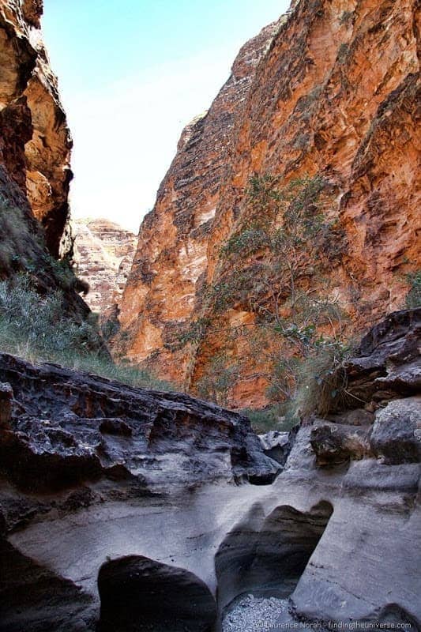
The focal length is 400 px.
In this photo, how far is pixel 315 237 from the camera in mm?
13680

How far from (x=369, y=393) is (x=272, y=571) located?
8.51ft

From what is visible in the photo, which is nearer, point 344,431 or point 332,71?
point 344,431

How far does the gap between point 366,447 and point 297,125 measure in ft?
57.4

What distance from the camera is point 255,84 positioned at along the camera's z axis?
26.5 meters

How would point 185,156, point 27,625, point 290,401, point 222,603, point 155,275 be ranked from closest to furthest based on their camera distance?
point 27,625 < point 222,603 < point 290,401 < point 155,275 < point 185,156

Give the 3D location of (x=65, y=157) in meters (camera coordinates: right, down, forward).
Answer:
(-5.99, -6.53, 16.47)

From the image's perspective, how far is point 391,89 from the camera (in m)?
13.0

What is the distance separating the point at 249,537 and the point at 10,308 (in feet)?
17.7

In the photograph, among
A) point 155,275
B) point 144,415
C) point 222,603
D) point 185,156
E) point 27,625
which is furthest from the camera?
point 185,156

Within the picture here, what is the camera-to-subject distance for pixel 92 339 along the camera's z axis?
10.6m

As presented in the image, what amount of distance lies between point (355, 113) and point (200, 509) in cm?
1481

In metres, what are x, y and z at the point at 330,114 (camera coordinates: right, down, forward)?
(4.69, -7.85, 15.60)

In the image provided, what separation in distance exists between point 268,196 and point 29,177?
30.1ft

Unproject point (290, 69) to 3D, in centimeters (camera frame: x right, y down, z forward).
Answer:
(418, -1294, 2094)

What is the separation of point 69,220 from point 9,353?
1619cm

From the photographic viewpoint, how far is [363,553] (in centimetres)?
362

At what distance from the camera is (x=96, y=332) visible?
40.8 ft

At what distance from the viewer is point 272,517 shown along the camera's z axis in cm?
509

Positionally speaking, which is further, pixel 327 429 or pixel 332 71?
pixel 332 71

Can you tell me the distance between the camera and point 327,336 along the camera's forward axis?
40.3 ft

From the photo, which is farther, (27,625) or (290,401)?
(290,401)

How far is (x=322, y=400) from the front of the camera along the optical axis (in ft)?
18.1
